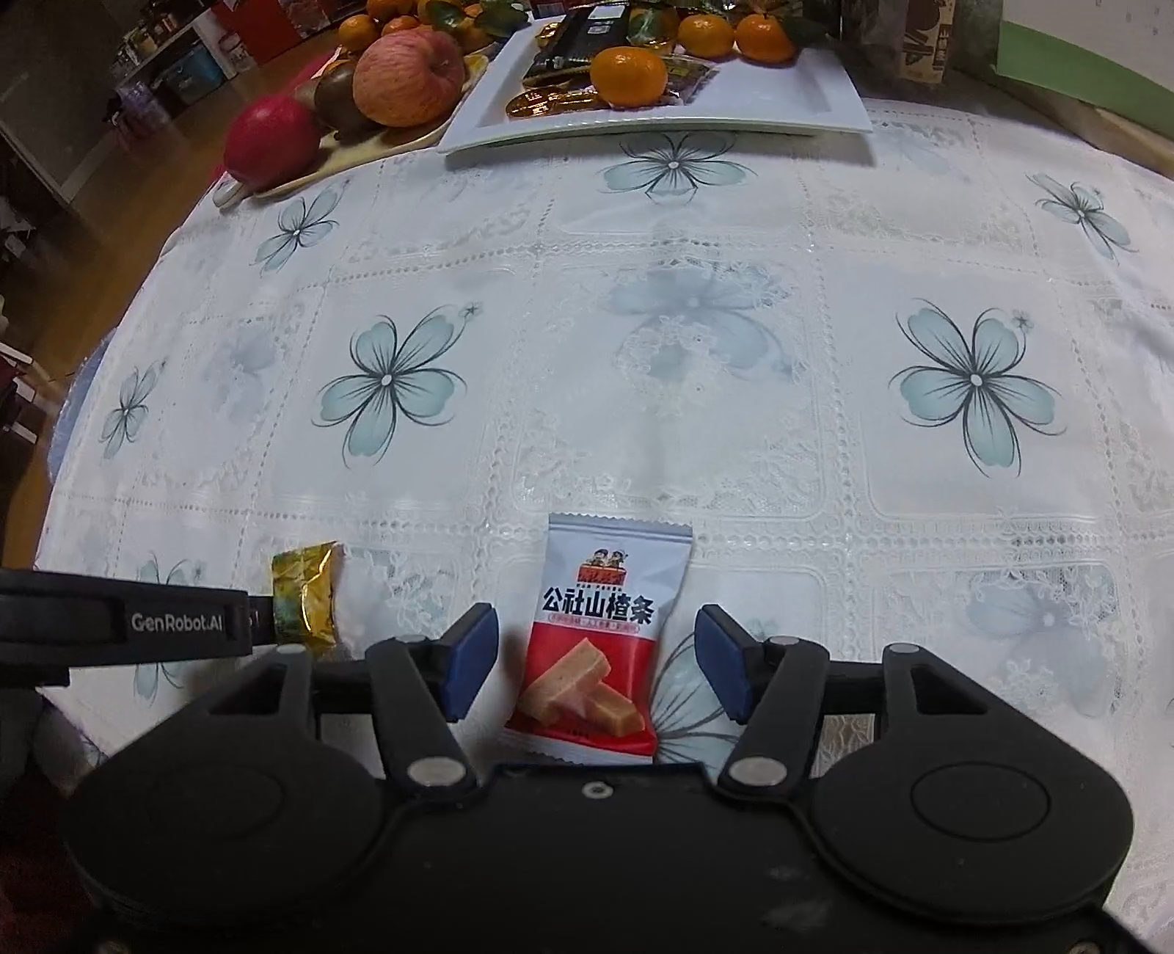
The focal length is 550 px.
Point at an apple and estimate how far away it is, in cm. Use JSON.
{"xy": [409, 78], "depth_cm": 26.8}
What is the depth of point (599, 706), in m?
0.150
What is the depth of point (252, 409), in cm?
24.4
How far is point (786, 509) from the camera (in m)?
0.175
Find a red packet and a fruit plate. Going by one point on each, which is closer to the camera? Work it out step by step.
Red packet: at (613, 574), depth ≈ 16.8 cm
Fruit plate: at (808, 97), depth ≈ 25.2 cm
Compare the depths: 16.8 < 25.2
Closer: red packet
